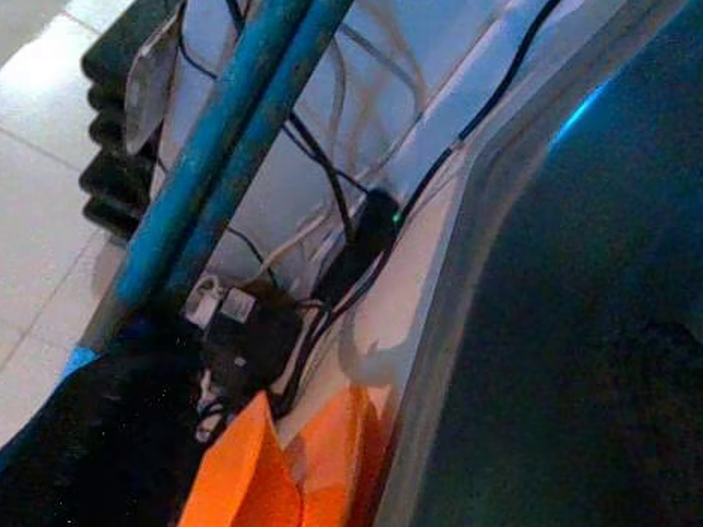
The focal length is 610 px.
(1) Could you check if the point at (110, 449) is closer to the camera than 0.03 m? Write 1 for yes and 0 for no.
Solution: 0
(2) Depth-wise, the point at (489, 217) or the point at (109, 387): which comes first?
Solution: point at (109, 387)
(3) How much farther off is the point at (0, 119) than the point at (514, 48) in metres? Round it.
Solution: 0.57
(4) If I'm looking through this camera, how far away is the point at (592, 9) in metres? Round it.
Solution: 0.33
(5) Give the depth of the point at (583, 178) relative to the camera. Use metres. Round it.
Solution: 0.32
